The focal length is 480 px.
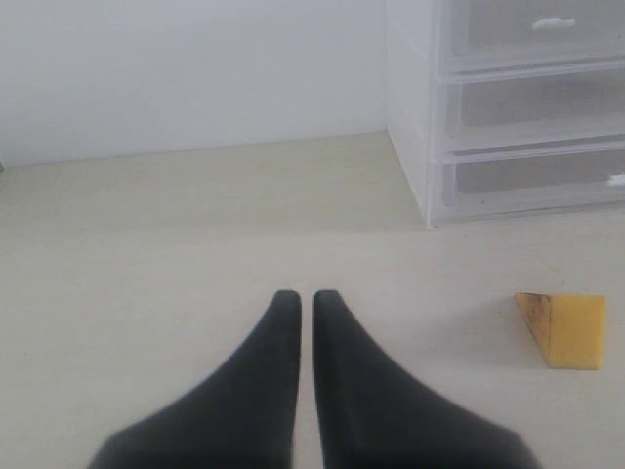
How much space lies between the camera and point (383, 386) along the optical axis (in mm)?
70

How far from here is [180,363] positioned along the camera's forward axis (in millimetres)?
358

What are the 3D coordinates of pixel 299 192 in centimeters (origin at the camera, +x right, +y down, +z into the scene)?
(-1.3, -2.4, 56.5)

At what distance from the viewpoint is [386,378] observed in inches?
2.85

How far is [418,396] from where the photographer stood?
66 mm

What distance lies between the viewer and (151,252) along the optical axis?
48.8 cm

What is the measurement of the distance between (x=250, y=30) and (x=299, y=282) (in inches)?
13.81

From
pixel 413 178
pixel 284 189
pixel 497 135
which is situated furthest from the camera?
pixel 284 189

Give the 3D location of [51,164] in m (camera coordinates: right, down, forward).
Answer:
(-0.379, -0.071, 0.710)

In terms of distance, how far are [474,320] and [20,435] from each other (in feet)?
1.06

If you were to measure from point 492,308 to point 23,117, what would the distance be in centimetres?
64.7

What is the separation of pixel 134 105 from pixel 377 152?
33.7 centimetres

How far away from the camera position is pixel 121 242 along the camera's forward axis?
1.671 ft

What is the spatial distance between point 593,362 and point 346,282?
187 millimetres

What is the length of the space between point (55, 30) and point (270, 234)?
391 millimetres

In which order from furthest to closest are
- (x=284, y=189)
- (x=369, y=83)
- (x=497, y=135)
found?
(x=369, y=83)
(x=284, y=189)
(x=497, y=135)

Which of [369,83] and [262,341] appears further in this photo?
[369,83]

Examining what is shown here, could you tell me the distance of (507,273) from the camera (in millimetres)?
409

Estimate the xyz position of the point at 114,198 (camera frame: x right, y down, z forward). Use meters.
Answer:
(-0.242, -0.017, 0.596)

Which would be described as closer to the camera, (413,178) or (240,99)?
(413,178)

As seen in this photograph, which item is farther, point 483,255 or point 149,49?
point 149,49

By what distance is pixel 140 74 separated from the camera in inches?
25.14

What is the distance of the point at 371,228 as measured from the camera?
0.49 meters
